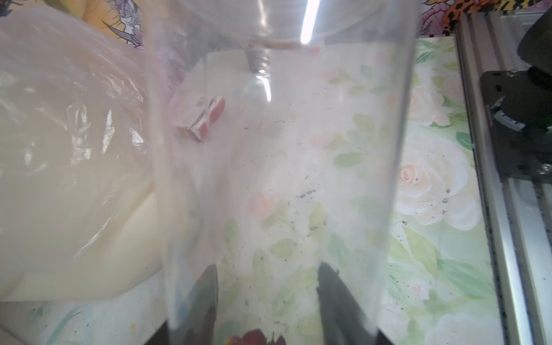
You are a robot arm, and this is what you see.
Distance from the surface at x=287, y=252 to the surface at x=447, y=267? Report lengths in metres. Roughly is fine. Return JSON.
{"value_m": 0.18}
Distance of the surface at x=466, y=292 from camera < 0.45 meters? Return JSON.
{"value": true}
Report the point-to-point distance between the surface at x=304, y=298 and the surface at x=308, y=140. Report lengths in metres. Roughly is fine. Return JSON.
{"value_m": 0.21}
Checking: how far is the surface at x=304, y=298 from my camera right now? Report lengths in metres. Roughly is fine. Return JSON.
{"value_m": 0.24}
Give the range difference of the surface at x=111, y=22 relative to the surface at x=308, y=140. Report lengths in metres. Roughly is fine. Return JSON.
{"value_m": 0.15}
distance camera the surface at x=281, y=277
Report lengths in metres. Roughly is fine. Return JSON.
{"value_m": 0.25}
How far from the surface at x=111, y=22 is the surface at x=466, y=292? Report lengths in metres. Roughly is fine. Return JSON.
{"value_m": 0.79}
